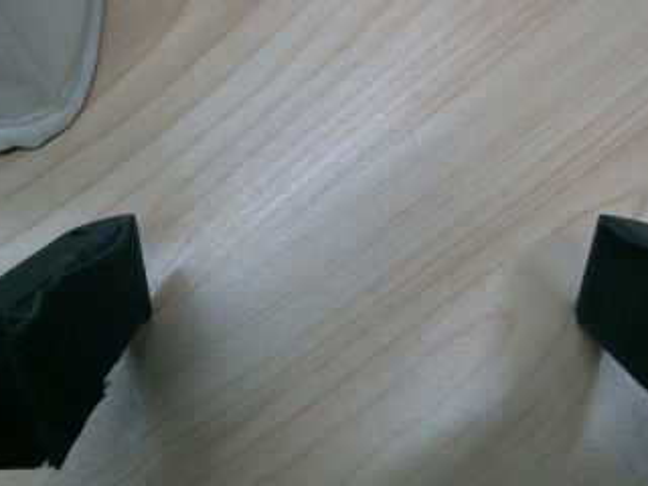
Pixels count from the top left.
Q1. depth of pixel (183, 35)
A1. Estimated at 125mm.

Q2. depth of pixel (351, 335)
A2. Estimated at 95mm.

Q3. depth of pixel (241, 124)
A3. Estimated at 114mm.

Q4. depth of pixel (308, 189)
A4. Estimated at 108mm.

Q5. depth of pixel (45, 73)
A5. Estimated at 103mm.

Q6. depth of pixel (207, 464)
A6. Estimated at 86mm.

